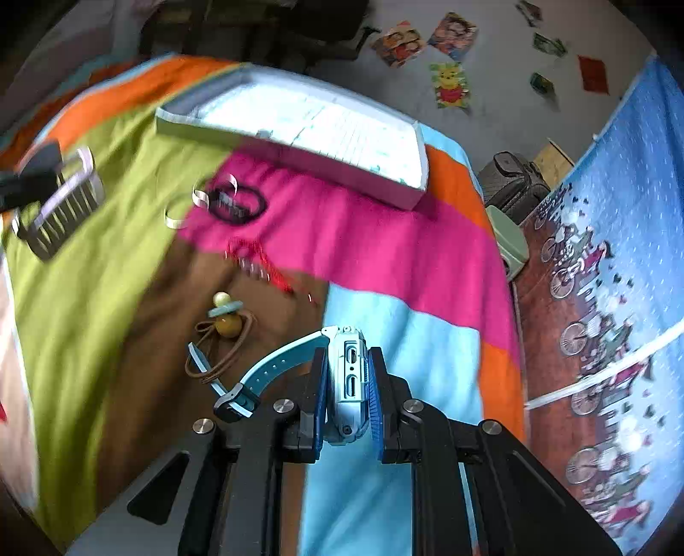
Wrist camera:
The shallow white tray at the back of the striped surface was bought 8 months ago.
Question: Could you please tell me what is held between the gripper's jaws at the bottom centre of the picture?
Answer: It is a light blue watch with a strap.

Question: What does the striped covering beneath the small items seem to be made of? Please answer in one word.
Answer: Fabric

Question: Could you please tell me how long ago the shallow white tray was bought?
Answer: The shallow white tray was bought 8 months ago.

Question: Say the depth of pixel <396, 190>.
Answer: Relative to the camera, pixel <396, 190> sits at a depth of 26.5 cm.

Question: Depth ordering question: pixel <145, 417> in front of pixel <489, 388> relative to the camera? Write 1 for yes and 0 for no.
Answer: 1

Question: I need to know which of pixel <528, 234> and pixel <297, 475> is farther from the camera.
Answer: For pixel <528, 234> versus pixel <297, 475>, the deeper object is pixel <528, 234>.

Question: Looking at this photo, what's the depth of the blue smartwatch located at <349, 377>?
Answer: From the look of it, the blue smartwatch located at <349, 377> is 10.3 cm from the camera.

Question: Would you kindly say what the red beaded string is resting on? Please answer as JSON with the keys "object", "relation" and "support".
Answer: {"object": "red beaded string", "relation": "on", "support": "multicoloured striped cloth"}

